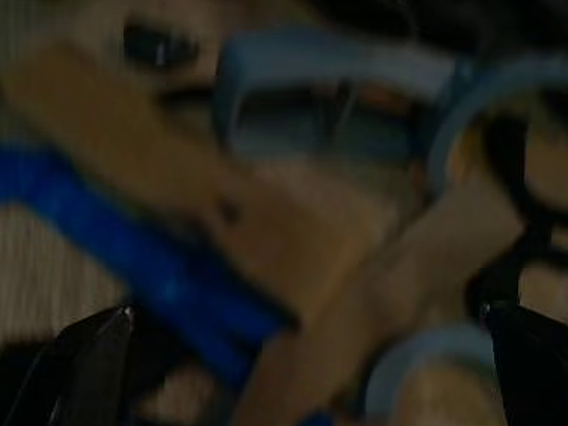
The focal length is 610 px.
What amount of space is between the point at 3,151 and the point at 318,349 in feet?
0.410

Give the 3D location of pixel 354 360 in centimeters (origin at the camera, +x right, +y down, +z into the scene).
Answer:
(2.1, 4.3, 17.8)

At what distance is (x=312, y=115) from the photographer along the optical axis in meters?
0.229

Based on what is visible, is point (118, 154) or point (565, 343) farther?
point (118, 154)

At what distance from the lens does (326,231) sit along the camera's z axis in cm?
19.4

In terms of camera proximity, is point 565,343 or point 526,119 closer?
point 565,343

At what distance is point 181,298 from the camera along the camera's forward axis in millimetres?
184

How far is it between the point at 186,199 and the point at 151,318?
0.126 feet

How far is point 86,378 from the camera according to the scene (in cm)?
8.4

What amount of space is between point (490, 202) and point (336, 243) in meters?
0.065

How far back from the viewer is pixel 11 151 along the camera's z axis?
0.677ft

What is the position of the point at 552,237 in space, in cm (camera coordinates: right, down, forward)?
(9.9, 0.9, 23.0)

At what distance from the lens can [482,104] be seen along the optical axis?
0.214m

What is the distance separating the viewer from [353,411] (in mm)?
177

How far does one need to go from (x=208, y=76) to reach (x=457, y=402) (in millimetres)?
152

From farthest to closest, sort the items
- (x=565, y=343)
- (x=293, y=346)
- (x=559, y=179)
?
(x=559, y=179) > (x=293, y=346) > (x=565, y=343)

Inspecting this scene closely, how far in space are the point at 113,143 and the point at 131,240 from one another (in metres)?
0.033

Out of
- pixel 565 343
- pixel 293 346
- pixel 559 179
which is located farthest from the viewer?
pixel 559 179

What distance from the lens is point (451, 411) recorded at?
0.604ft

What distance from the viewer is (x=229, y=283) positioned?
0.614 feet

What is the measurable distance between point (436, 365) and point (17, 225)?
141mm

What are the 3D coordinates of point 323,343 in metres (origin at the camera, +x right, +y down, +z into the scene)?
(0.011, 0.038, 0.176)

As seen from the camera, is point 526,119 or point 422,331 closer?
point 422,331
